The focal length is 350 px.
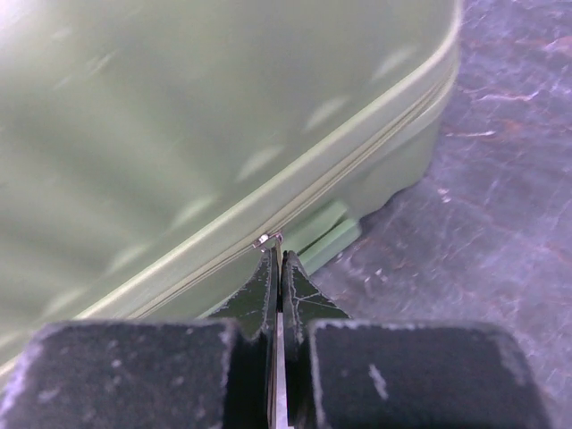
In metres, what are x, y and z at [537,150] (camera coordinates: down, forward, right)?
(-0.048, 0.253, 0.184)

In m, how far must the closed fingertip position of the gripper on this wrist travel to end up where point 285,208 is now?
0.020

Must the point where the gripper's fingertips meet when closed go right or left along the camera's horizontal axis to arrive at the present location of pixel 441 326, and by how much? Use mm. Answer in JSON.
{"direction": "right", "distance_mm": 17}

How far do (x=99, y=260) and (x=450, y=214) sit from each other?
229mm

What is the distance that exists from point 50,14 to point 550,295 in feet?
0.926

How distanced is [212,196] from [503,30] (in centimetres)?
30.6

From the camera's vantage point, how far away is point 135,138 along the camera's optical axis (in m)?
0.101

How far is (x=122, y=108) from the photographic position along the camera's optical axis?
0.095m

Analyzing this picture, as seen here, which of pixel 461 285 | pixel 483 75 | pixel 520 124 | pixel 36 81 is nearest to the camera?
pixel 36 81

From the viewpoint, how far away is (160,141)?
0.106 meters

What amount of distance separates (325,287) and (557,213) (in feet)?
0.549

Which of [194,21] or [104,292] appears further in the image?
[104,292]

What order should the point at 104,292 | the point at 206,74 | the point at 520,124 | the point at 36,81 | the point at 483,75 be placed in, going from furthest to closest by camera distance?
the point at 483,75 > the point at 520,124 > the point at 104,292 > the point at 206,74 > the point at 36,81

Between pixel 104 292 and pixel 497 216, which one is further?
pixel 497 216

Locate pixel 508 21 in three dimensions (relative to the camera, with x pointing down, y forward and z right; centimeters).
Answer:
(-16.5, 29.4, 18.9)

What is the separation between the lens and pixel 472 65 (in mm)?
289

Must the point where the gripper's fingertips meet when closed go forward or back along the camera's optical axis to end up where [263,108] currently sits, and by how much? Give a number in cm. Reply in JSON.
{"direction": "back", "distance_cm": 3.0}

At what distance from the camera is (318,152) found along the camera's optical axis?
0.143 m

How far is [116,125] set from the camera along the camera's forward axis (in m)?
0.096

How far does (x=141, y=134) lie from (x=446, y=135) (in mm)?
246

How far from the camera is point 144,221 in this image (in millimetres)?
120

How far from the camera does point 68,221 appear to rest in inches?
4.18

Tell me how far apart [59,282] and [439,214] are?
0.778 feet

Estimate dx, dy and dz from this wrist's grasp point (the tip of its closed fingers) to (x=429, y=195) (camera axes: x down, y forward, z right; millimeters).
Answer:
(-32, 114, 111)

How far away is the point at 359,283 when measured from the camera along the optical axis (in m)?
0.257

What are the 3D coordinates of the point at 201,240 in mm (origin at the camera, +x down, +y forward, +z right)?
(10, 136, -33)

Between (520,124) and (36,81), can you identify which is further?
(520,124)
